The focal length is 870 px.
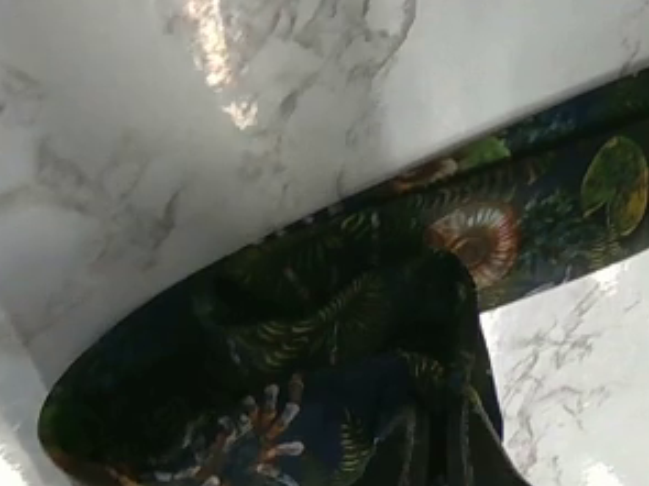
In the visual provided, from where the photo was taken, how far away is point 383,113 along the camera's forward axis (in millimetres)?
152

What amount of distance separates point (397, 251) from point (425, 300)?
11 mm

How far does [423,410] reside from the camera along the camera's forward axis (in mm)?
139

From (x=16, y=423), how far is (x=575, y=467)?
0.189m

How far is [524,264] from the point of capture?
18.0 centimetres

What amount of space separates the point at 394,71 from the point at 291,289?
42 millimetres

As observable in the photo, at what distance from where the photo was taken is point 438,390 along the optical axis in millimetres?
141

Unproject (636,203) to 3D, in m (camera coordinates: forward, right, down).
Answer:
(0.184, 0.069, -0.009)

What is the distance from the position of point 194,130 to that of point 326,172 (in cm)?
2.6

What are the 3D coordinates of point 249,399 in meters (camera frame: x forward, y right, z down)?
(0.143, -0.012, 0.026)

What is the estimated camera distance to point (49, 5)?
117 millimetres

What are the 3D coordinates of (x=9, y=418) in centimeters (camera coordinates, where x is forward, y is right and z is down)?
(15.3, -5.3, 3.0)

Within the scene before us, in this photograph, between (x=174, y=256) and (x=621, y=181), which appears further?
(x=621, y=181)

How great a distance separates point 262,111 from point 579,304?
0.379 feet

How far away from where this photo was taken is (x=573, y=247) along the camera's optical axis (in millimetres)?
182

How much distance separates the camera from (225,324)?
0.147m

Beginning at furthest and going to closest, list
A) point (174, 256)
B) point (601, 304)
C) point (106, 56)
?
point (601, 304), point (174, 256), point (106, 56)

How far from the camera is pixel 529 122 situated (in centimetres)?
16.8

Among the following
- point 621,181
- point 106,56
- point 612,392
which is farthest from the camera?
point 612,392

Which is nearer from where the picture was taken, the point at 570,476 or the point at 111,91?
the point at 111,91

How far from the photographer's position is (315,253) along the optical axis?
0.155 m

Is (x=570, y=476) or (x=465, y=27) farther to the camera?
(x=570, y=476)
